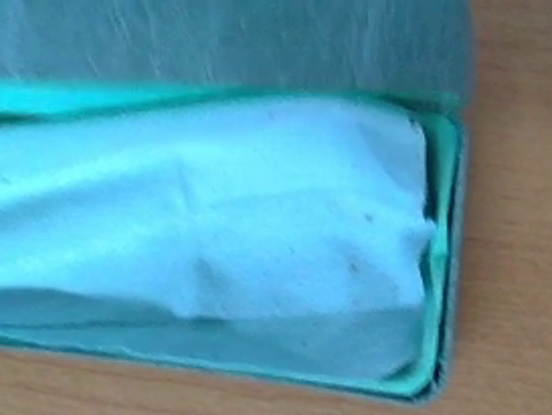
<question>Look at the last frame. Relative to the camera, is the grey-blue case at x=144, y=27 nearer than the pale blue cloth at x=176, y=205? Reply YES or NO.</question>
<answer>YES</answer>
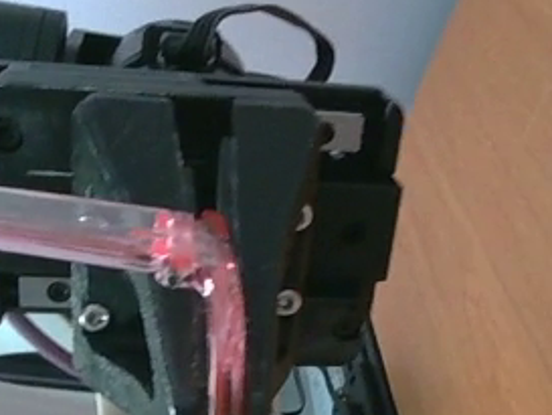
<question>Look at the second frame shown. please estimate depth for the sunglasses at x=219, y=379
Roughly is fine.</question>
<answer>109 mm</answer>
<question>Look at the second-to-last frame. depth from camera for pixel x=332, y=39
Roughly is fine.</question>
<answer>112 mm</answer>
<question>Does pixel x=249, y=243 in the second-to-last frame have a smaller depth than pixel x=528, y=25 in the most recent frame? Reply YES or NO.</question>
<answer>YES</answer>
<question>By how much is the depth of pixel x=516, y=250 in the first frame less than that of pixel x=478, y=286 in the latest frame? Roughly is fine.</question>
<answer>317 mm</answer>
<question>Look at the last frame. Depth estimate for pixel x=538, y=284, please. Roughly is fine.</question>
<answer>437 mm</answer>
